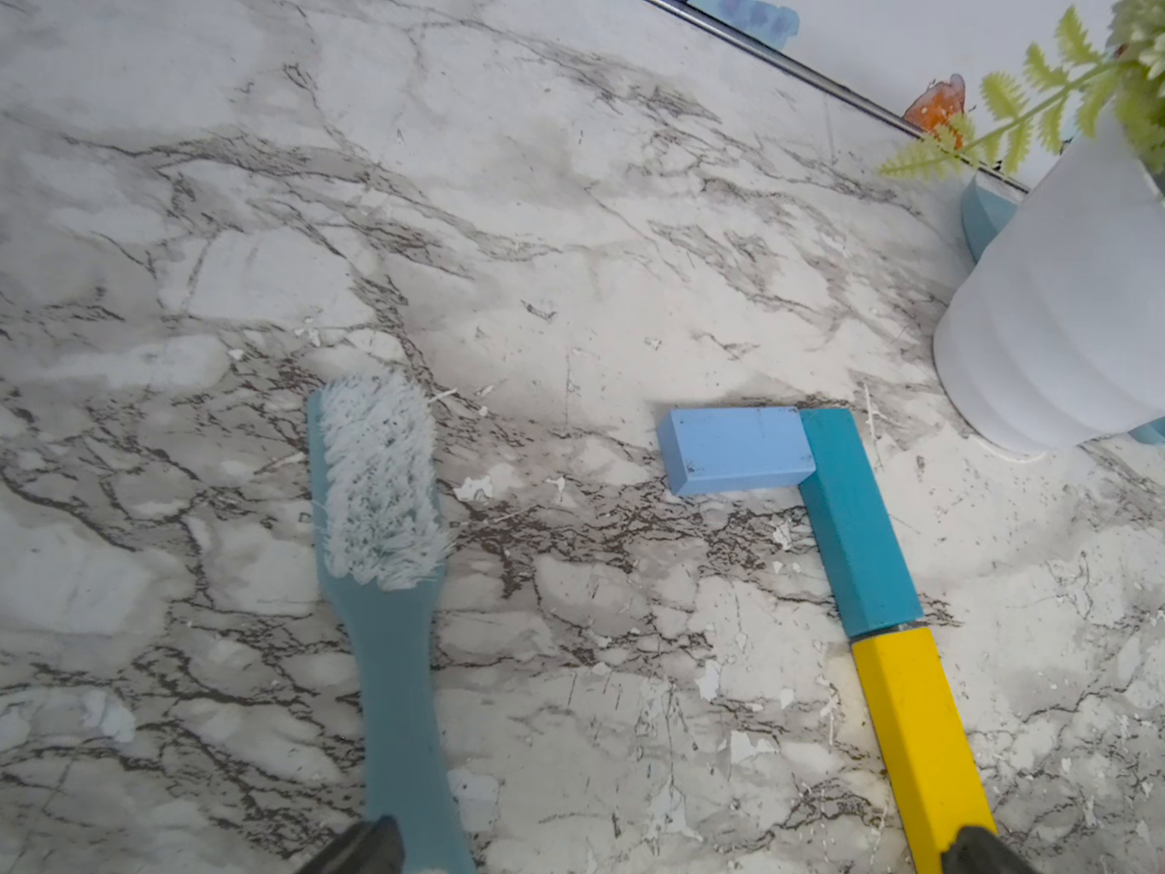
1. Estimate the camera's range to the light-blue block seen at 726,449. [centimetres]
22.3
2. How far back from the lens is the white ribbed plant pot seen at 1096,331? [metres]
0.233
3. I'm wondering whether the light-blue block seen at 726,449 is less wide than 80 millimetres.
yes
